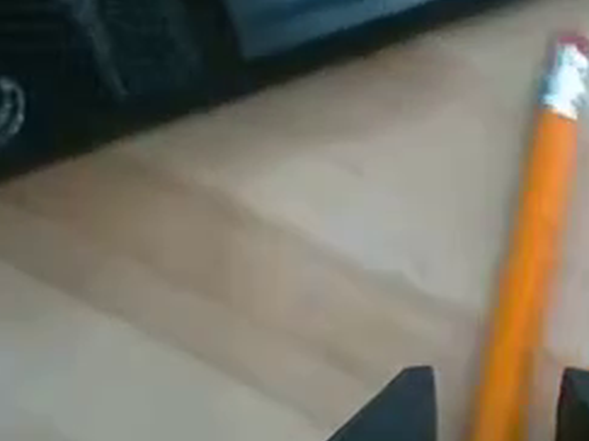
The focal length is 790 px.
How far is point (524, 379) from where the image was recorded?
0.345ft

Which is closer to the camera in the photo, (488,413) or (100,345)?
(488,413)

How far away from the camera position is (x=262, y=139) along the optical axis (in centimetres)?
13.8

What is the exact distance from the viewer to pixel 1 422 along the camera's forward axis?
0.389ft

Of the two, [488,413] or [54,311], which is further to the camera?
[54,311]

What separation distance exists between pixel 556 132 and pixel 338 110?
38 mm

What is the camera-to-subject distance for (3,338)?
12.6 centimetres

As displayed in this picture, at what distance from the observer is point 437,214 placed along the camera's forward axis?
0.407ft

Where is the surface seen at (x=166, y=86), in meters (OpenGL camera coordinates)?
(-0.020, 0.022, -0.138)

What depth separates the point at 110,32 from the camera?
0.449 ft

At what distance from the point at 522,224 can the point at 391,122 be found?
0.03 m

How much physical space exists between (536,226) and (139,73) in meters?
0.07

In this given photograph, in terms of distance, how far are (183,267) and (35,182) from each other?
0.105 feet

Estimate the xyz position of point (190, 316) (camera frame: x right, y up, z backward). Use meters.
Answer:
(-0.015, -0.014, -0.122)

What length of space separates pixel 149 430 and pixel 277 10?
0.08 metres

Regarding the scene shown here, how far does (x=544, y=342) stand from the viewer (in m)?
0.11

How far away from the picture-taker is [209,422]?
11.3 cm

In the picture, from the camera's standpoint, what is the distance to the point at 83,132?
0.14 meters

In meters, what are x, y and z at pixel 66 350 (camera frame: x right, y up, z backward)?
(-0.033, -0.019, -0.123)
